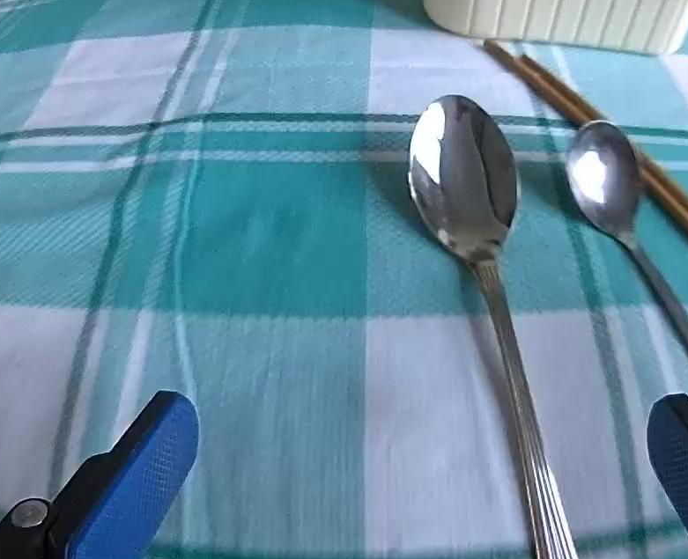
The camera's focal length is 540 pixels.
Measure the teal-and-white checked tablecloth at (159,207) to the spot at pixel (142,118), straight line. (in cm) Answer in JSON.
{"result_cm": 5.9}
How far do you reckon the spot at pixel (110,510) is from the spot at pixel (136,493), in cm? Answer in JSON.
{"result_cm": 1.0}
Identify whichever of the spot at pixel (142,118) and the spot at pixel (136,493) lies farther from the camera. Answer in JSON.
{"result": "spot at pixel (142,118)"}
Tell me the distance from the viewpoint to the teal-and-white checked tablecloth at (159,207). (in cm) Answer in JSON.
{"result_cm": 20.6}
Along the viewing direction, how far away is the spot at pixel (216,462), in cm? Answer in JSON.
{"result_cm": 15.3}
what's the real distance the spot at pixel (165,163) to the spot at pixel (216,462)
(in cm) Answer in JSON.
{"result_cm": 12.7}
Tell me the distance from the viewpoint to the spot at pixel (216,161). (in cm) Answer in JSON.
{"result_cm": 21.9}
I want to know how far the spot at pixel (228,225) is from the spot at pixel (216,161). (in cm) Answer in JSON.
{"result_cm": 3.6}
